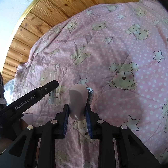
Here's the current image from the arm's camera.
Q1. depth from camera for the pale pink stapler at [77, 102]
Measure in cm. Number only.
A1. 10.7

Q2. how far between the pale pink stapler at [77, 102] and the tube at [52, 100]
Measure in cm. Number only.
A2. 8.3

Q3. Find the distance between the tube at [52, 100] and the camera. Measure in cm. Number only.
A3. 16.4

Q4. Tell me the distance from the viewpoint to the spot at [110, 106]. Measure in cm. Number only.
A4. 12.9

